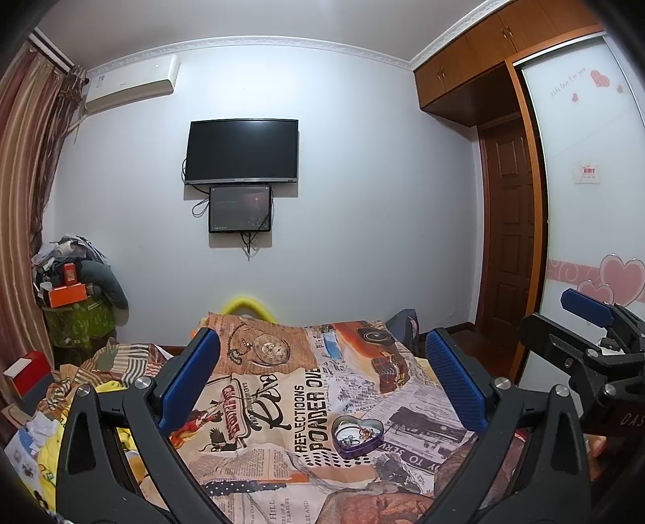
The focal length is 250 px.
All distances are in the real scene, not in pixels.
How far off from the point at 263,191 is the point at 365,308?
1.098 m

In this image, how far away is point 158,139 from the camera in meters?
1.284

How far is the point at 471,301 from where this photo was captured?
213.6 cm

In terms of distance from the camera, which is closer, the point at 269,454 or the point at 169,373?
the point at 169,373

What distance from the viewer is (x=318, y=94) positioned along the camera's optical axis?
1.542m

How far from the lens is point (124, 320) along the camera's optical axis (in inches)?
52.73

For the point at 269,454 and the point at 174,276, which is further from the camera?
the point at 174,276

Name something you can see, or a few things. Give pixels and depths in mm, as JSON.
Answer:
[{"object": "newspaper-print bedspread", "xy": [281, 406], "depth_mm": 478}]

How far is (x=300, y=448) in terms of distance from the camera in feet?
1.174

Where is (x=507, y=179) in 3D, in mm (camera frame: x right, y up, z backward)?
(1580, 690, -1617)

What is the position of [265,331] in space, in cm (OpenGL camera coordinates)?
(-21.4, -26.6, -88.3)

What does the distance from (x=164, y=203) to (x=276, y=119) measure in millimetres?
926

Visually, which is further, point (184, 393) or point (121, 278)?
point (121, 278)

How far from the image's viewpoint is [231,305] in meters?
1.526

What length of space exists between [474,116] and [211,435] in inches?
103.34

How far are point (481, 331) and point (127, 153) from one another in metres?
3.336

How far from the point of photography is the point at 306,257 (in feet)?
5.415

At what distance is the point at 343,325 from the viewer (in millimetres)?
1044
